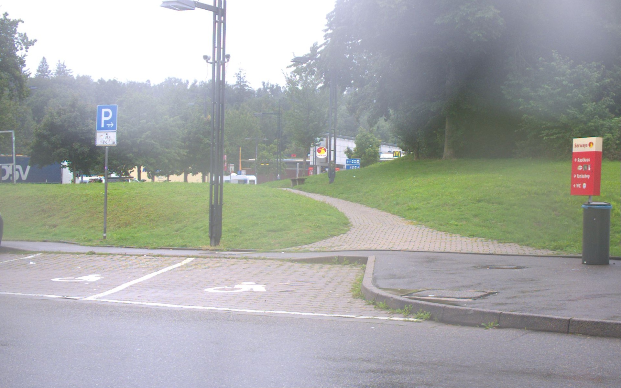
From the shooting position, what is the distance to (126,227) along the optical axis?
91.0 ft

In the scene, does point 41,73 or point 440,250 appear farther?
point 41,73

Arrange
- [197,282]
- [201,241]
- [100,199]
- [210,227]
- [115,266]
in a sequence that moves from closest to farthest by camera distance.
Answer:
[197,282], [115,266], [201,241], [210,227], [100,199]

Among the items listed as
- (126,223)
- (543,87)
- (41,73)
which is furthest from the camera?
(41,73)

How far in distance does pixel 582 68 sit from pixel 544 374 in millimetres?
36229

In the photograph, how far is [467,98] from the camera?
148 feet

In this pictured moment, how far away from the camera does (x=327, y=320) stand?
40.0 feet

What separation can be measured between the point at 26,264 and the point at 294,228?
674 centimetres

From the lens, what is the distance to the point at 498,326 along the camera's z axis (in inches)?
442

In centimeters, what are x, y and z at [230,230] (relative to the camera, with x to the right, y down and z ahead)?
(-178, 91, 2528)

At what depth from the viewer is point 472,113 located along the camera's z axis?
46.1m

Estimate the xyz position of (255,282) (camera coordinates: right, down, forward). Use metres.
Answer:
(-0.79, 1.37, 16.62)

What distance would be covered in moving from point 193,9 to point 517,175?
15676mm

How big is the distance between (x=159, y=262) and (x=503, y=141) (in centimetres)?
3162

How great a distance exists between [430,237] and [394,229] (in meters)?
2.07

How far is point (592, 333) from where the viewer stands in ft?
34.6

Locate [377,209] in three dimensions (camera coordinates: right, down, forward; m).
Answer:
(2.02, 0.55, 32.51)

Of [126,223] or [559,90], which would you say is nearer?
[126,223]

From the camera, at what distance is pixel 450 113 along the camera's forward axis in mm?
47059

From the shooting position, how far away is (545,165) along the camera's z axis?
39030 millimetres

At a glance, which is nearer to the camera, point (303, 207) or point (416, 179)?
point (303, 207)

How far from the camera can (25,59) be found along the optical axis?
178ft

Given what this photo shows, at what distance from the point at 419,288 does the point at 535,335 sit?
3335mm
